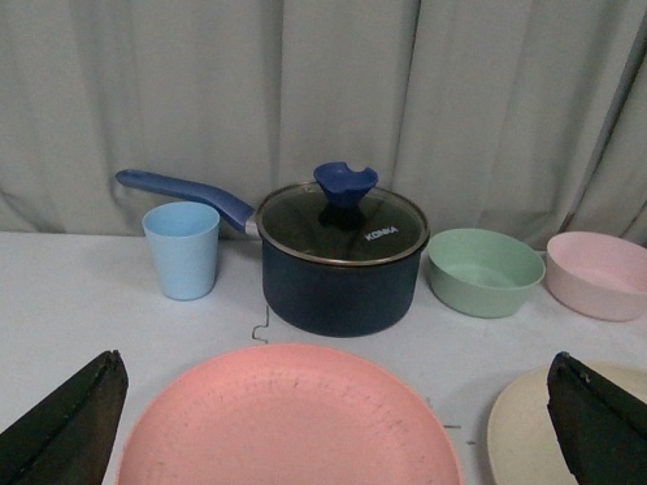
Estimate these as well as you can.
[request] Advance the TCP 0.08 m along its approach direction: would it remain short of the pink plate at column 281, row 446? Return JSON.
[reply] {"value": true}
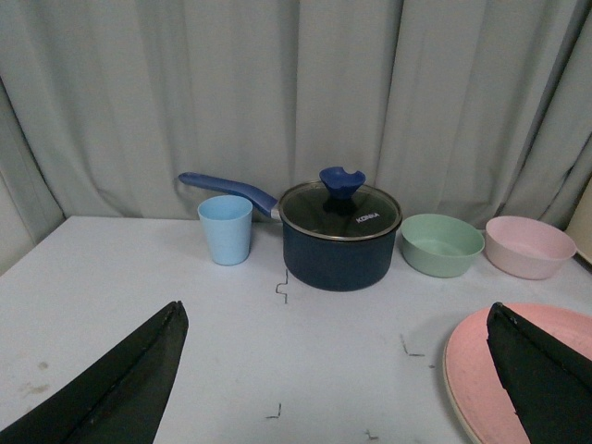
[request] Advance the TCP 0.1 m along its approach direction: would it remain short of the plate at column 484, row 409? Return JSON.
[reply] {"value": true}
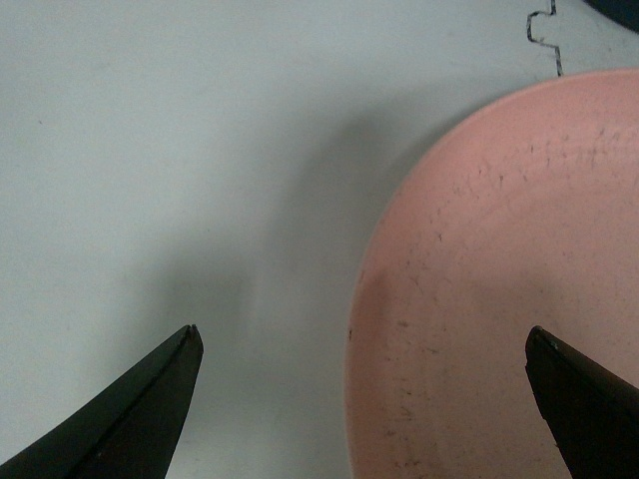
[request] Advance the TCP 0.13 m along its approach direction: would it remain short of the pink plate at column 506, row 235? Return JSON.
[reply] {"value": false}
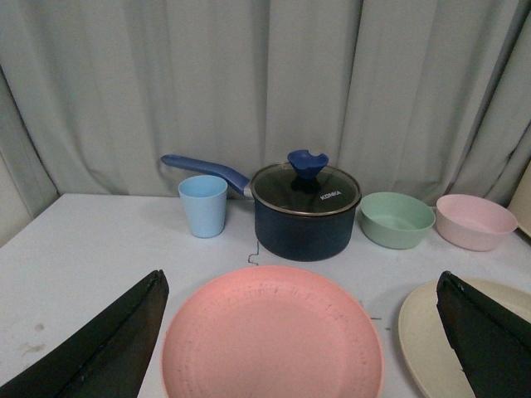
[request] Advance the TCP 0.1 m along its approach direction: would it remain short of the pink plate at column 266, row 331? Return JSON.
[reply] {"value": true}
